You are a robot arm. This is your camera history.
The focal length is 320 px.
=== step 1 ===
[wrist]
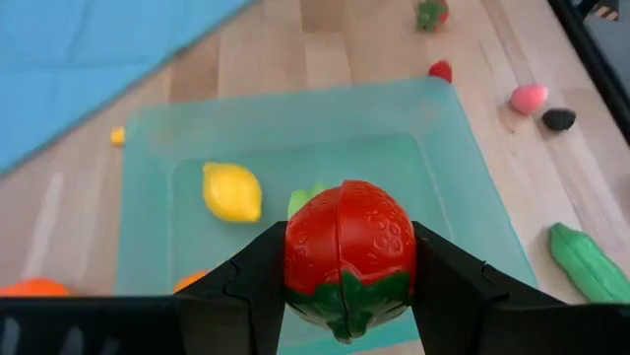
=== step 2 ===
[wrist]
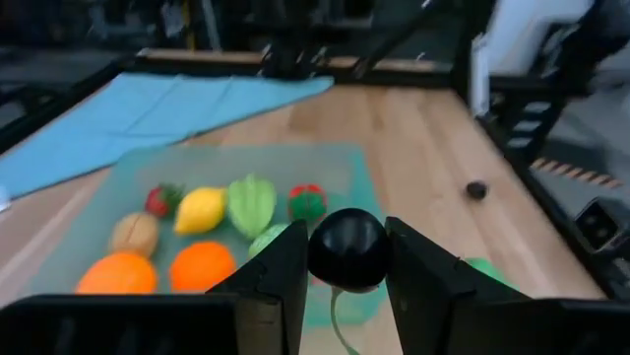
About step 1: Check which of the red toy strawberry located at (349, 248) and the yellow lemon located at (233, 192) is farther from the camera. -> The more distant is the yellow lemon.
